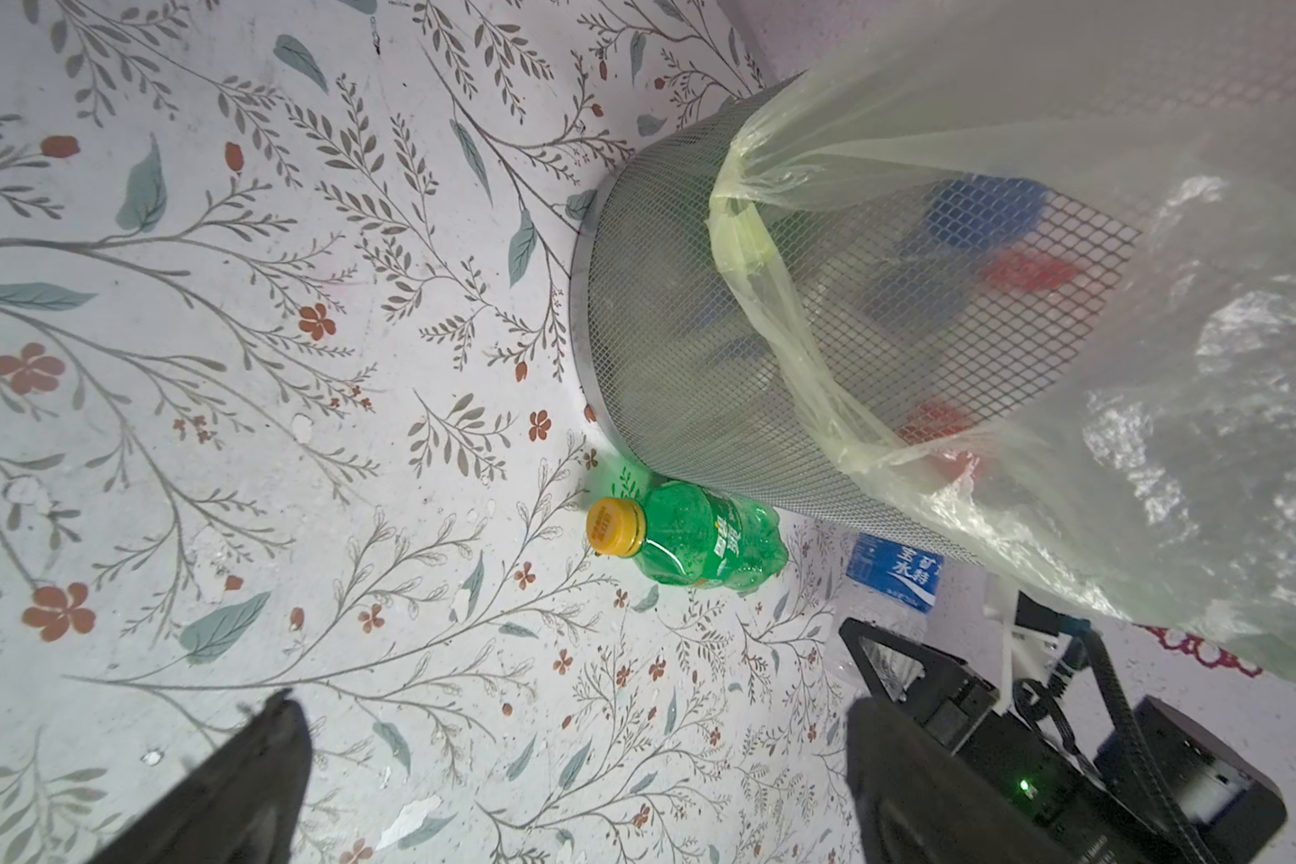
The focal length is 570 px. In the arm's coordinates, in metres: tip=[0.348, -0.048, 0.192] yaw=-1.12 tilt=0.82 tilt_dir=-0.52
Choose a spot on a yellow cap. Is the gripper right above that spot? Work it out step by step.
Yellow cap: at (613, 514)
Where the gripper would land: (292, 521)
Error right in the image ≈ 0.150 m
Error up in the image ≈ -0.015 m
Image right, in the arm's axes = (cos(yaw), sin(yaw)) = (cos(-1.12), sin(-1.12)) = (0.436, -0.900)
Image up, in the arm's axes = (-sin(yaw), cos(yaw)) = (0.900, 0.436)
Move = error right * image right + error up * image up = 0.150 * (0.436, -0.900) + (-0.015) * (0.900, 0.436) = (0.052, -0.142) m
Target = tip + move = (0.348, -0.048) + (0.052, -0.142) = (0.400, -0.190) m
Length of the move = sqrt(0.052^2 + (-0.142)^2) = 0.151 m
Lined up (within 0.02 m)? 0.151 >= 0.02, so no
